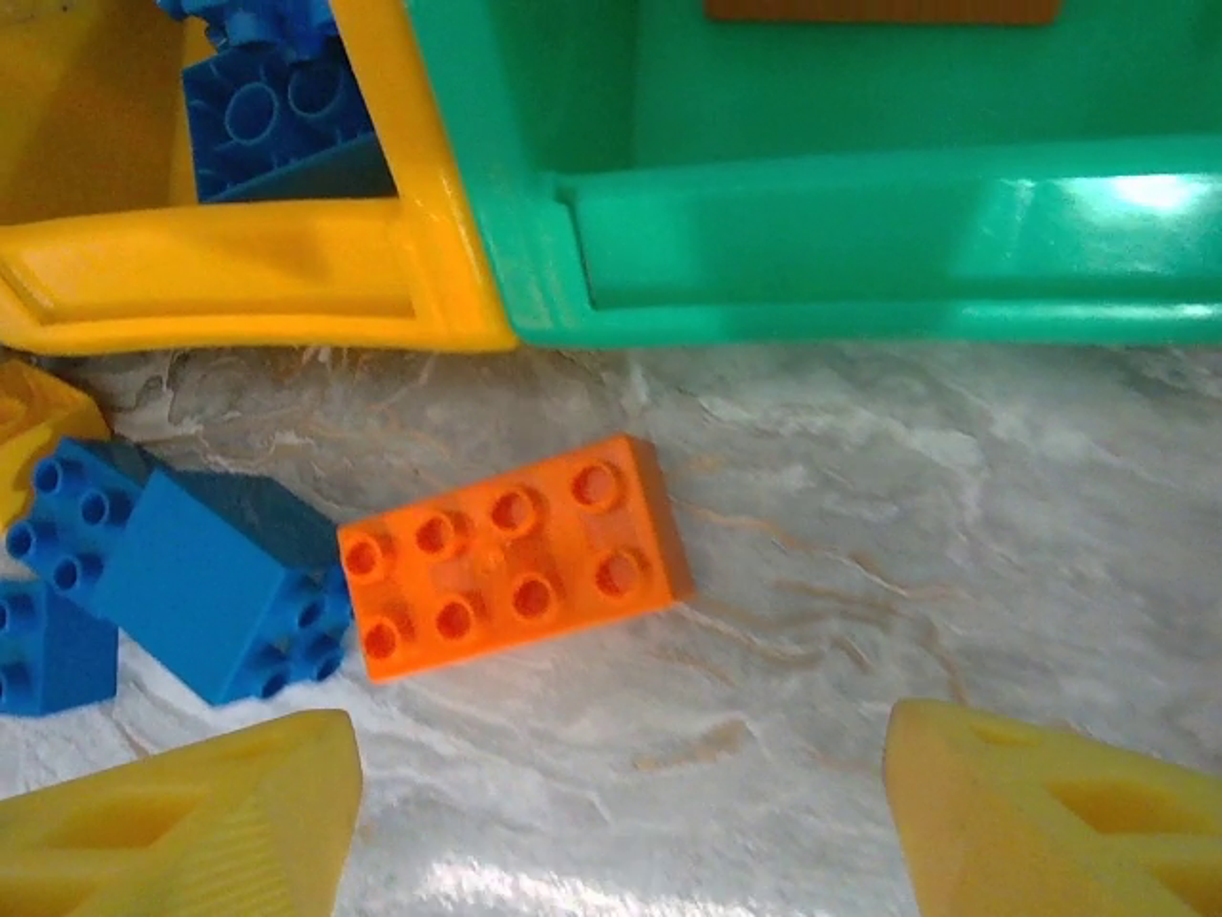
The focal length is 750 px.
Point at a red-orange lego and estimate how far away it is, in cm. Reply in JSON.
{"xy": [558, 545], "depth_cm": 13.5}
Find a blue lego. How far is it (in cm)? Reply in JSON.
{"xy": [222, 581], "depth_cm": 14.1}
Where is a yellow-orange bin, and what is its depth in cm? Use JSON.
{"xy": [111, 258], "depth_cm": 13.9}
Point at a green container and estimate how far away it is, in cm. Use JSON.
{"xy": [684, 180], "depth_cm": 10.3}
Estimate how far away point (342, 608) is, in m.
0.155
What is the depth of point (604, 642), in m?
0.151
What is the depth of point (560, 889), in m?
0.150
